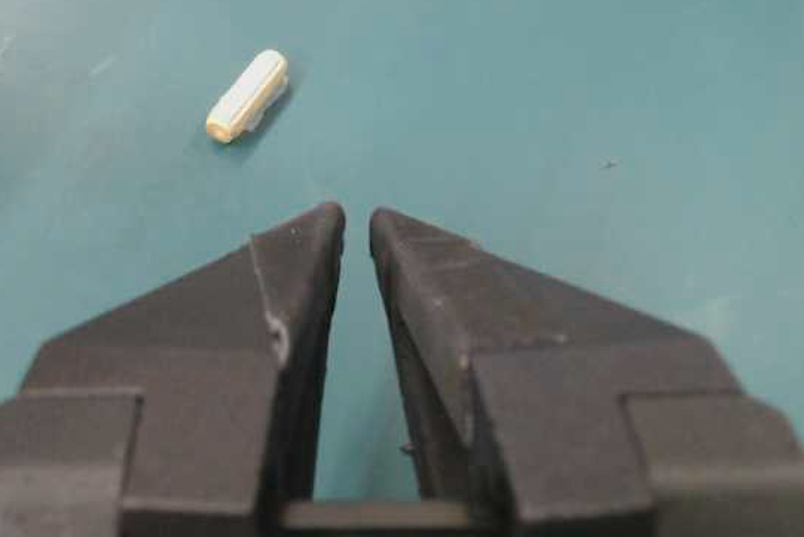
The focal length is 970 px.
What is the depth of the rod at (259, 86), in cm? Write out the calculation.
Actual size ≈ 2.5 cm
Edges: (214, 141), (285, 56)
Size in the image = √((285 - 214)² + (141 - 56)²) = 111 px
Distance = focal length · actual size / size in the image = 970 · 2.5 / 111 = 21.8 cm
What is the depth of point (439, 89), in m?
0.222
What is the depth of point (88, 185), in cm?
19.4
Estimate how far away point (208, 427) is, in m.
0.080
